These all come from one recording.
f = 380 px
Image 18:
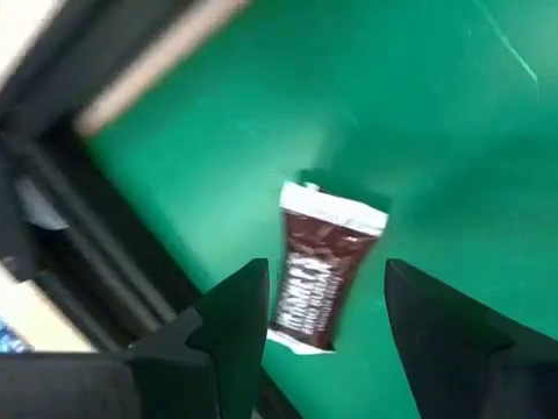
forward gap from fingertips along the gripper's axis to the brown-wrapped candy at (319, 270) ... 0.018 metres
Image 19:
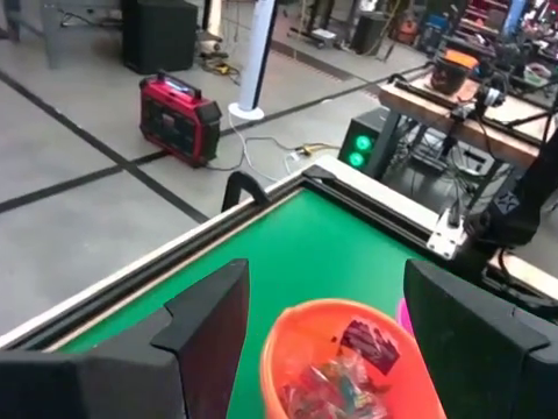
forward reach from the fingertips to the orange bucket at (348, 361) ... 0.219 metres
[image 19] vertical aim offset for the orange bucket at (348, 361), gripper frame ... down 0.224 metres
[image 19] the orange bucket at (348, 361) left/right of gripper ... right
